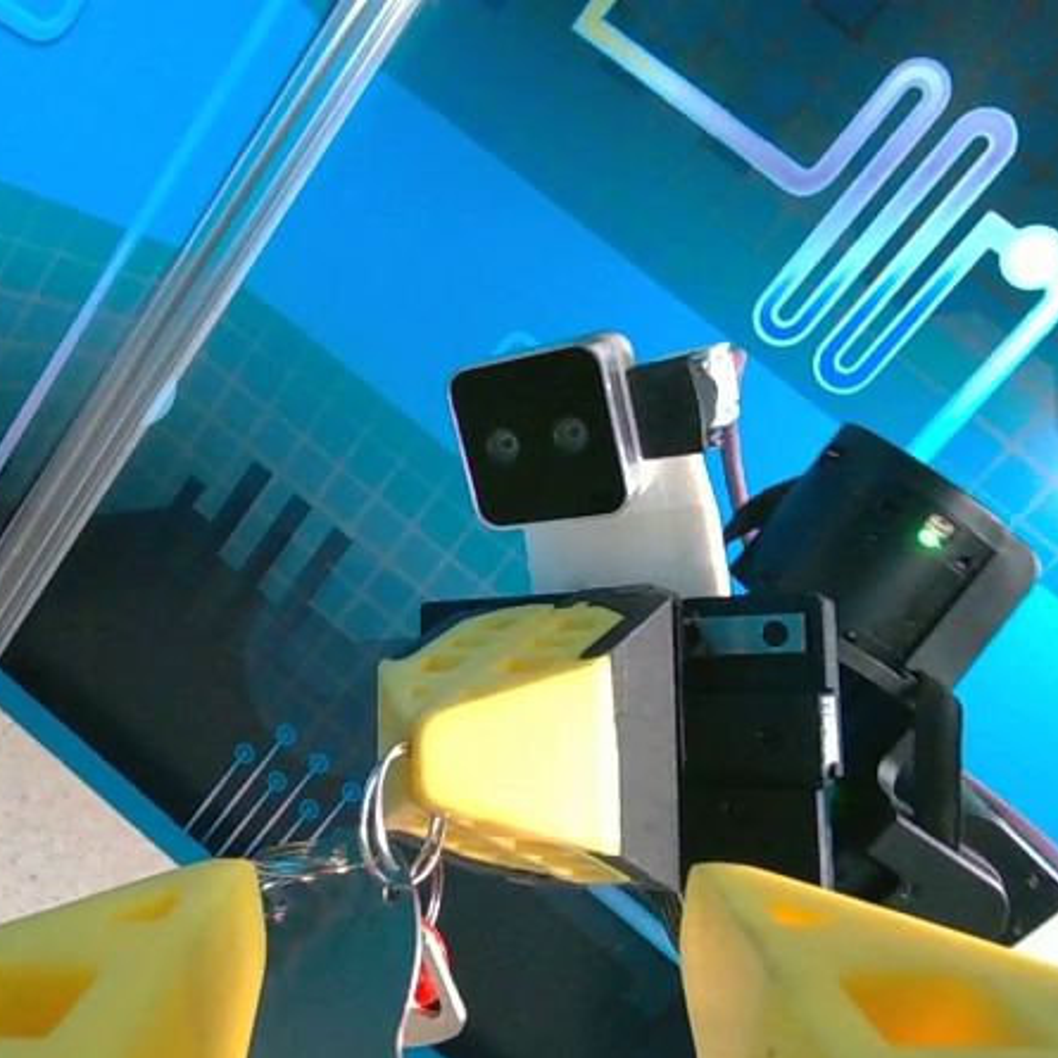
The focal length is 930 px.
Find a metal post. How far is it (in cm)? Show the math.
Position in the image: (298, 155)
Edges: (145, 307), (201, 343)
Span in the image = √((201 - 145)² + (343 - 307)²) = 67 px
True span ≈ 4.9 cm
Distance from the camera = focal length · true span / span in the image = 930 · 4.9 / 67 = 68.0 cm
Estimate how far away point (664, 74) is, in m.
0.63
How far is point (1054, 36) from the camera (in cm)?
57.9
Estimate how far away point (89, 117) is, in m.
0.54
